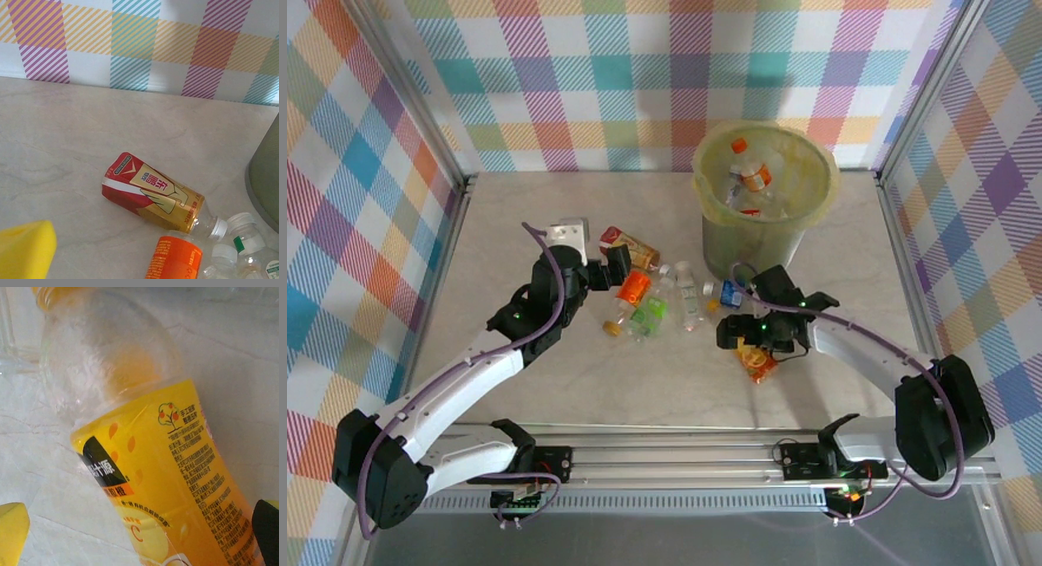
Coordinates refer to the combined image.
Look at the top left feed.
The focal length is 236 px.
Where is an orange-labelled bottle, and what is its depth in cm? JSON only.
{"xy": [174, 262], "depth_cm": 26.1}
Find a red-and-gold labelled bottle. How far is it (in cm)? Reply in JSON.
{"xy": [154, 194], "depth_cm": 31.0}
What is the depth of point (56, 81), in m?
0.518
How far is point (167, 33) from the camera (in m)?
0.476
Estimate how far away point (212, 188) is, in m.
0.414
